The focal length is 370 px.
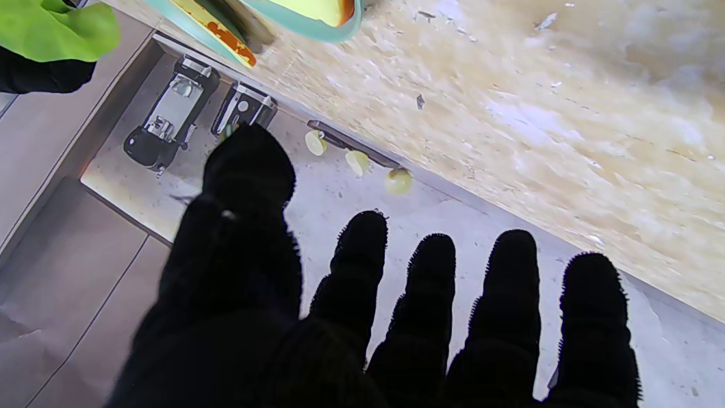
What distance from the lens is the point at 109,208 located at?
0.714 metres

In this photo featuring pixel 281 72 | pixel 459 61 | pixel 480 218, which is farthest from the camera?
pixel 480 218

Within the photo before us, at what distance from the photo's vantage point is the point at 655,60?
0.147m

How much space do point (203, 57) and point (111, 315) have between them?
1.613ft

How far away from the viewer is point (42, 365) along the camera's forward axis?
26.54 inches

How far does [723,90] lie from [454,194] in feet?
1.416

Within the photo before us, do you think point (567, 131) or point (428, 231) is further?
point (428, 231)

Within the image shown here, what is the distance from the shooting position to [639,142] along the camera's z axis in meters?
0.203

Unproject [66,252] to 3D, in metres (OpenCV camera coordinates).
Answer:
(-0.540, 0.088, 0.709)

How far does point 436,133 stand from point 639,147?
0.197 metres

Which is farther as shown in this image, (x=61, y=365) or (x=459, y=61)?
(x=61, y=365)

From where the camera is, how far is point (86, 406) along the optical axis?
0.651 metres

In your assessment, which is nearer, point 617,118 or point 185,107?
point 617,118

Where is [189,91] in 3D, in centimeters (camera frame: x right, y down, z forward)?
(-32.7, -21.5, 72.6)

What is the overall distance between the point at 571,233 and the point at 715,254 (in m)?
0.157

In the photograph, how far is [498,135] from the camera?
0.980 ft

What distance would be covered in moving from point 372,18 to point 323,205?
0.417m

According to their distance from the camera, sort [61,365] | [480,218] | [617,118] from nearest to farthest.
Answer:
[617,118] < [480,218] < [61,365]

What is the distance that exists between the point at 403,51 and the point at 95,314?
723 mm

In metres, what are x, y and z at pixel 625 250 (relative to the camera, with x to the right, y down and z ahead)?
(0.274, 0.048, 0.374)

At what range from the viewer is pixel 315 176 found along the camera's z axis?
64.7cm

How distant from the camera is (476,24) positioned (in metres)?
0.192

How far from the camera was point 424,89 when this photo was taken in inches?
11.81
